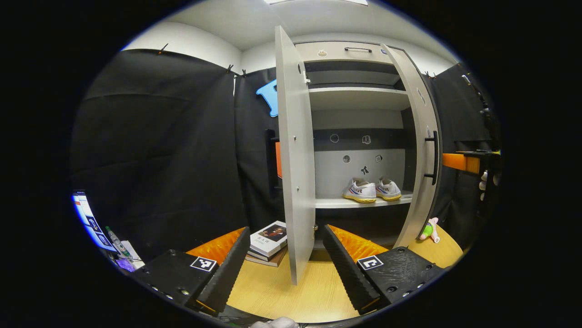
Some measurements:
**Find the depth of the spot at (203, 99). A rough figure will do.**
About 73 cm

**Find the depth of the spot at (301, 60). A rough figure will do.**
About 39 cm

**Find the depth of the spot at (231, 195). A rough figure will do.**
About 94 cm

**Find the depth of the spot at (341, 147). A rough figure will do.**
About 66 cm

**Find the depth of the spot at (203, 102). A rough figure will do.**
About 74 cm

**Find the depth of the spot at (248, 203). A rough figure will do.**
About 105 cm

